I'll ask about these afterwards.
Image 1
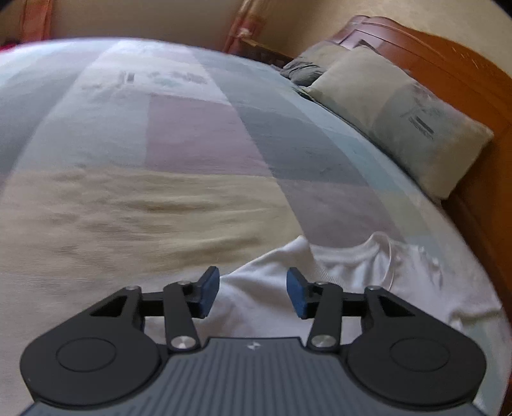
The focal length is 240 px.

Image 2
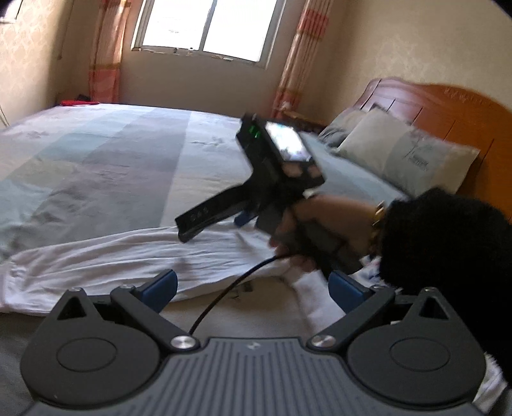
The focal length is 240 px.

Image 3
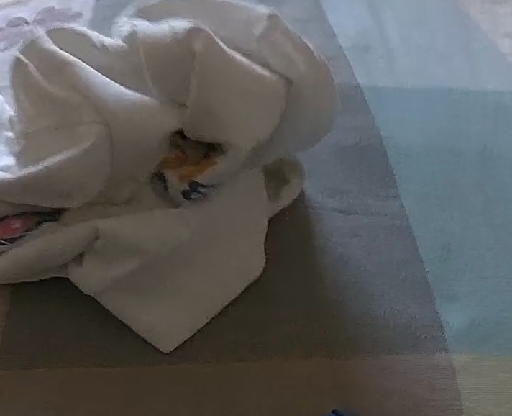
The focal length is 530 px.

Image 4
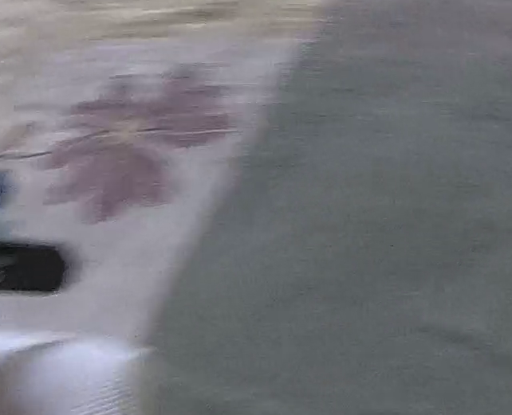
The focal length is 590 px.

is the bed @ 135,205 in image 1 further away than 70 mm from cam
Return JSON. {"answer": true}
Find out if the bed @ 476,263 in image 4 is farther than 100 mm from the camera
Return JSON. {"answer": true}
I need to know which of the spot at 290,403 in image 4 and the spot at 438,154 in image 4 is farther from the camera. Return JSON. {"answer": "spot at 438,154 in image 4"}
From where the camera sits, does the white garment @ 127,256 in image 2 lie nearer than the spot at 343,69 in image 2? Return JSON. {"answer": true}
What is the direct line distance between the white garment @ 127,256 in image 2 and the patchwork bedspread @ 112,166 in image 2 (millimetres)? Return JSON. {"answer_mm": 297}
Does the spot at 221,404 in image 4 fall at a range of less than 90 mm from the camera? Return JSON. {"answer": false}
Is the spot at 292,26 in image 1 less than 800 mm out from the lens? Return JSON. {"answer": false}
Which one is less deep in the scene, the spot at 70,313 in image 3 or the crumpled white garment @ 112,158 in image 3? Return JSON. {"answer": "crumpled white garment @ 112,158 in image 3"}
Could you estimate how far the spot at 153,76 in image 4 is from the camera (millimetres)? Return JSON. {"answer_mm": 295}
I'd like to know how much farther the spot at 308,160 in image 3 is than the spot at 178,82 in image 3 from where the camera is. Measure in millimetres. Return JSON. {"answer_mm": 128}
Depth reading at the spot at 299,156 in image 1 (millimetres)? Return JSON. {"answer_mm": 292}
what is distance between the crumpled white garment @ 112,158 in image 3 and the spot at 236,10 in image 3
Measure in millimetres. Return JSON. {"answer_mm": 108}
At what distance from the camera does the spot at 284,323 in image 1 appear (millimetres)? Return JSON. {"answer_mm": 141}
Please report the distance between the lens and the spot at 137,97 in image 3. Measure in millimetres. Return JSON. {"answer_mm": 236}
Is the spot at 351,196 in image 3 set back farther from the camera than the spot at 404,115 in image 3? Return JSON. {"answer": false}
